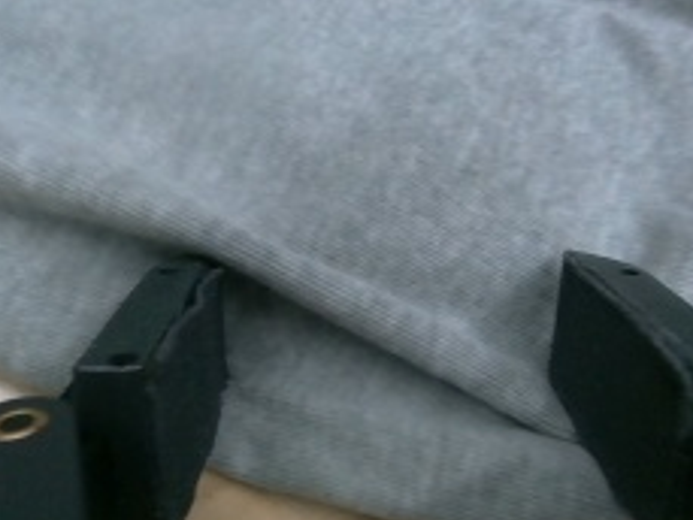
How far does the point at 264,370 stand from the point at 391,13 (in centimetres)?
7.2

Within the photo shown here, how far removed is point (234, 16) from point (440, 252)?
0.061m

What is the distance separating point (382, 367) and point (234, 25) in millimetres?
68

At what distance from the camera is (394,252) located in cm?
9.9

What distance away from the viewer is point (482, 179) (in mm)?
103

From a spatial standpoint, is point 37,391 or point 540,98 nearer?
point 37,391

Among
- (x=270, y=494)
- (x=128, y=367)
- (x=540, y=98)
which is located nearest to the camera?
(x=128, y=367)

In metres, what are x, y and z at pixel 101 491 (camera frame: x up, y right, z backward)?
(-0.025, -0.026, -0.069)

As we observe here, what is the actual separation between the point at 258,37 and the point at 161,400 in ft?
0.242

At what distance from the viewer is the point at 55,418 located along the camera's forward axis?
64 mm

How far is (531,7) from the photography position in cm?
13.1

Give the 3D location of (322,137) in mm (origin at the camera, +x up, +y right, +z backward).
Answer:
(19, -4, -105)

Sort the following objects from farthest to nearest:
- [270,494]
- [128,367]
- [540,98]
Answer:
[540,98], [270,494], [128,367]

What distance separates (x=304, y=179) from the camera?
0.102 meters

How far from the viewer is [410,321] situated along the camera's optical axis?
95mm

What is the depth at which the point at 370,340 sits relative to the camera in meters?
0.095

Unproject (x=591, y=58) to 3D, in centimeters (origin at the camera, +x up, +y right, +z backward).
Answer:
(3.8, 4.6, -12.4)

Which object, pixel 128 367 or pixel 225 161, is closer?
pixel 128 367

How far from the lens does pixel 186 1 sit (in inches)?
4.86

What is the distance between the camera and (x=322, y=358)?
97 millimetres

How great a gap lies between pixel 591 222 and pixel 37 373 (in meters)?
0.085

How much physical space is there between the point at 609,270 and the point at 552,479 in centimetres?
2.9

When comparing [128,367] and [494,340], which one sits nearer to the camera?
[128,367]
